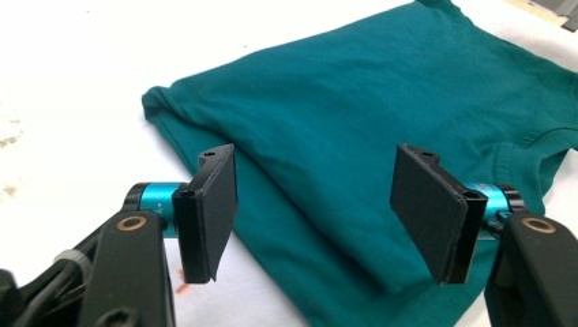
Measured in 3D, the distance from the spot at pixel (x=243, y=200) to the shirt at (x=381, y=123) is 12 cm.
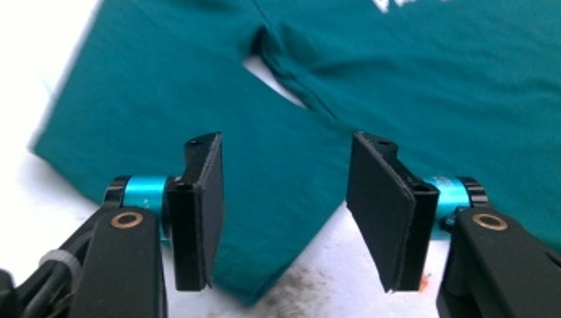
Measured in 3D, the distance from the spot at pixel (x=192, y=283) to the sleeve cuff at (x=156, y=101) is 13 cm.
